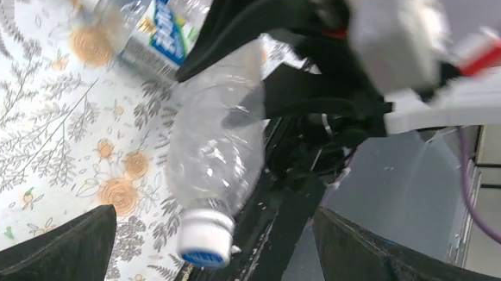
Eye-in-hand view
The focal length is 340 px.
Is the white cap at <204, 246> inside the sphere of radius 2 cm centered on the gripper fingertips? (yes/no)
No.

which way does the white cap at <204, 246> move in the image to get to the bottle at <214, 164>, up or down?
Up.

